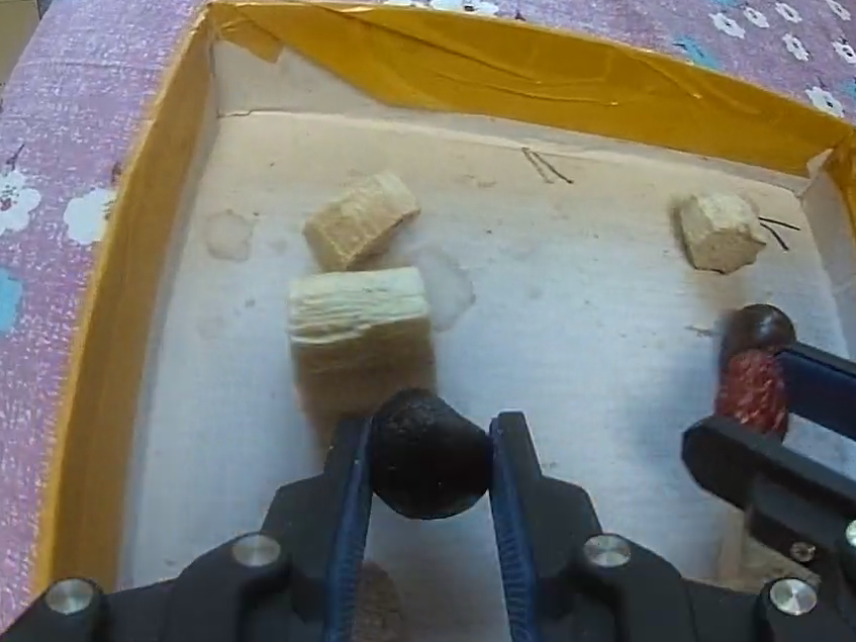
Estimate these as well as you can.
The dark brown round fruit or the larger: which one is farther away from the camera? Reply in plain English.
When the dark brown round fruit and the larger are compared by camera distance, the farther is the dark brown round fruit.

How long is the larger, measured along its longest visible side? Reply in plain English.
The true length of the larger, not its pixel size, is 1.2 in.

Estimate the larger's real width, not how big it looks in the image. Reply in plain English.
To grasp the larger, the gripper must open about 0.8 in.

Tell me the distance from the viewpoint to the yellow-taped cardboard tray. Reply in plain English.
The estimated depth of the yellow-taped cardboard tray from the camera is 7.0 in.

